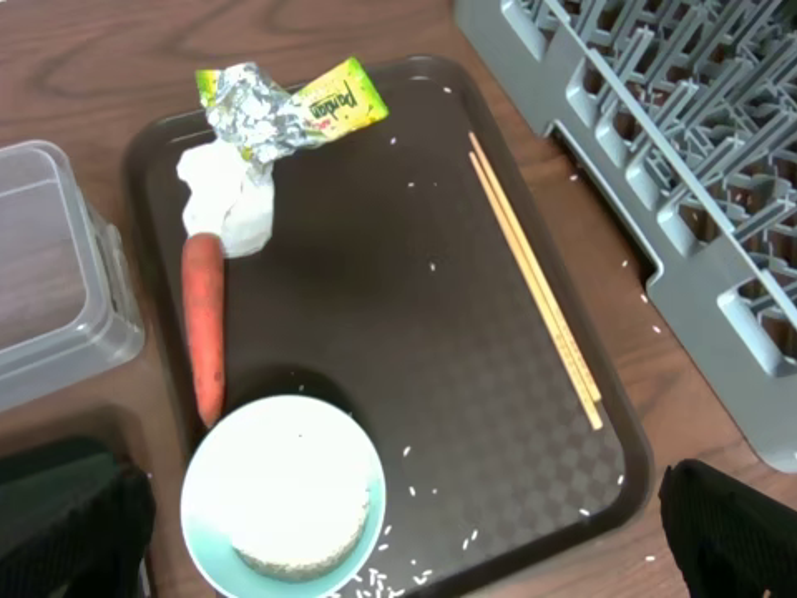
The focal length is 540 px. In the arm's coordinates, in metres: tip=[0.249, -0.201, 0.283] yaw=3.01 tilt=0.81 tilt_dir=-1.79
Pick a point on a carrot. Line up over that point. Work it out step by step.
Carrot: pixel (203, 259)
Where the gripper would land: (369, 494)
Gap right in the image ≈ -0.123 m
Gap up in the image ≈ 0.155 m
Image right, in the arm's axes = (cos(yaw), sin(yaw)) = (cos(3.01), sin(3.01)) = (-0.991, 0.131)
Image up, in the arm's axes = (-sin(yaw), cos(yaw)) = (-0.131, -0.991)
Move = gap right × image right + gap up × image up = -0.123 × (-0.991, 0.131) + 0.155 × (-0.131, -0.991) = (0.102, -0.170) m
New position = tip + move = (0.249, -0.201) + (0.102, -0.170) = (0.351, -0.371) m
Distance to move = √(0.102² + (-0.170)²) = 0.198 m
Lined up before the move (within 0.02 m)? 0.198 ≥ 0.02, so no
